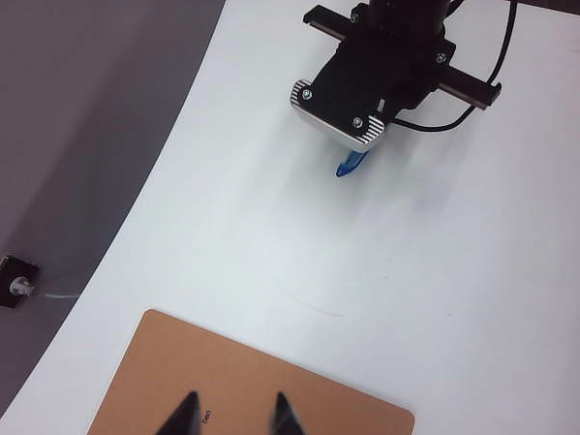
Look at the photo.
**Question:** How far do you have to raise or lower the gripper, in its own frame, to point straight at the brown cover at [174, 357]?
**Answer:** Down: 8.3 inches

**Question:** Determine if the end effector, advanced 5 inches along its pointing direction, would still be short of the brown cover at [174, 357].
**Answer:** Yes

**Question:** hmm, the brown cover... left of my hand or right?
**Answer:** Left

